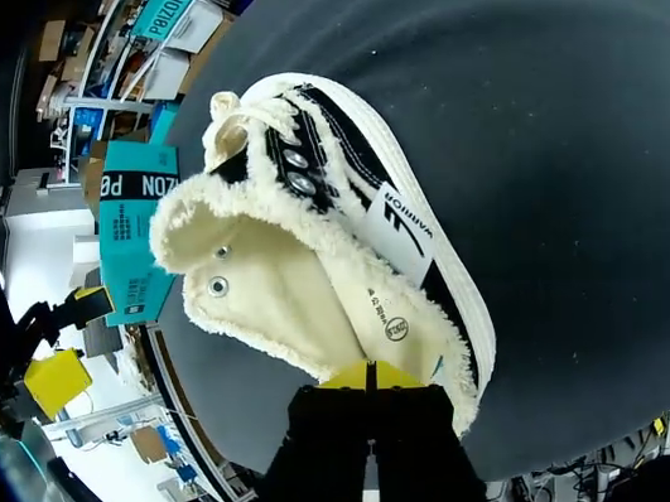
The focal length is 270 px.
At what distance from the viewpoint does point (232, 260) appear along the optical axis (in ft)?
0.403

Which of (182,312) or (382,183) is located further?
(182,312)

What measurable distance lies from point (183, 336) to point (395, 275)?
18.43 inches

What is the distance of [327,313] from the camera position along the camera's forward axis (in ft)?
0.418

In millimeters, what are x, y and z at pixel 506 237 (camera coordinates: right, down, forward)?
(88, -7, 116)

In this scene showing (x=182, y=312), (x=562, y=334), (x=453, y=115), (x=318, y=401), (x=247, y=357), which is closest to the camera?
(x=318, y=401)

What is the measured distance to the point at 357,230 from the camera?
0.290ft

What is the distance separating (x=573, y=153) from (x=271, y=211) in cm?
14.6

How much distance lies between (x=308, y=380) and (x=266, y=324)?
0.398ft

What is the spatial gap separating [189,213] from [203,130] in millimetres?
348

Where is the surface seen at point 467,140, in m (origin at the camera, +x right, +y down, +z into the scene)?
(0.072, -0.063, 0.126)

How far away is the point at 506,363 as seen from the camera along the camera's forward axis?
0.378 feet

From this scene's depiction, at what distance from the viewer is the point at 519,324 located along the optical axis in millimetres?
112

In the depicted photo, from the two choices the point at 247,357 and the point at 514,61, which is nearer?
the point at 514,61

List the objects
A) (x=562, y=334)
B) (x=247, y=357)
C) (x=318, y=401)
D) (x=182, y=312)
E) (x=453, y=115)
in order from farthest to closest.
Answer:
(x=182, y=312) → (x=247, y=357) → (x=453, y=115) → (x=562, y=334) → (x=318, y=401)

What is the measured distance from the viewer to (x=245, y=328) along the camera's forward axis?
0.371ft

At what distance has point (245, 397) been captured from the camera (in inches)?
11.35

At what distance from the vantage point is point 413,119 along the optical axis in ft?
0.479

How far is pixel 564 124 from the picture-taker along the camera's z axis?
89 millimetres

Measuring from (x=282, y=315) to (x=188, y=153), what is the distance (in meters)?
0.384

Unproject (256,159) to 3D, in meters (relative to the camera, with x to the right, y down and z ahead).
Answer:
(-0.025, -0.029, 0.078)

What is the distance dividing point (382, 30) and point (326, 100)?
0.309ft

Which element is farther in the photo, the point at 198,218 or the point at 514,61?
the point at 514,61
